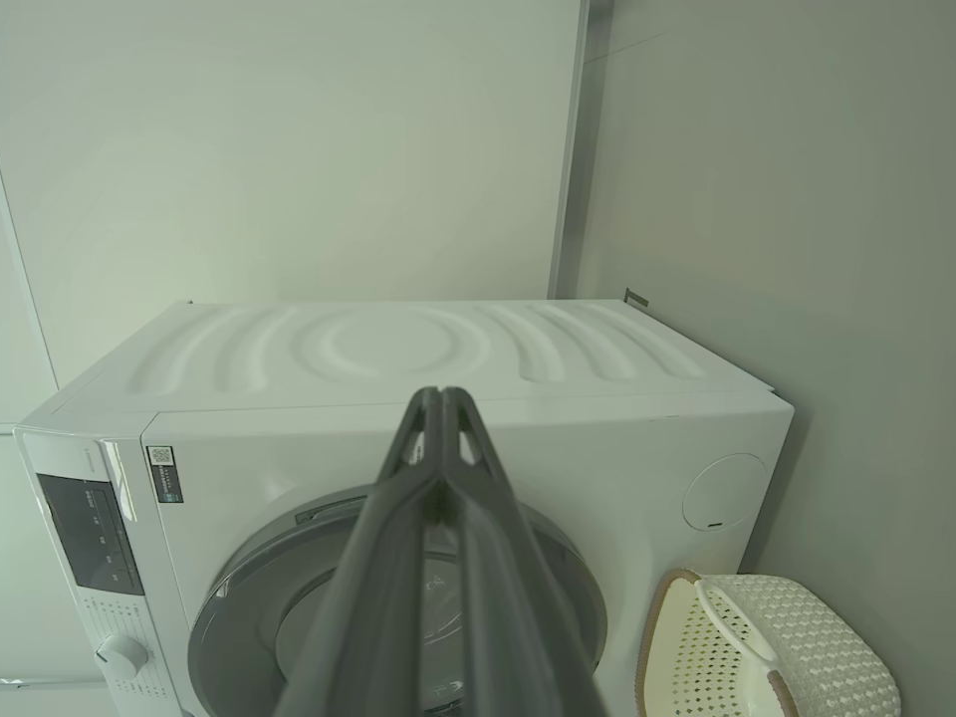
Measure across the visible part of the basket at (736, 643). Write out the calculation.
True size ≈ 24.4 cm
Endpoints: (641, 643), (865, 643)
Size in pixels = 865 − 641 = 224 px
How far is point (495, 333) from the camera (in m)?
0.78
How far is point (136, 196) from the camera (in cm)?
94.9
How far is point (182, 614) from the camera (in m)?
0.55
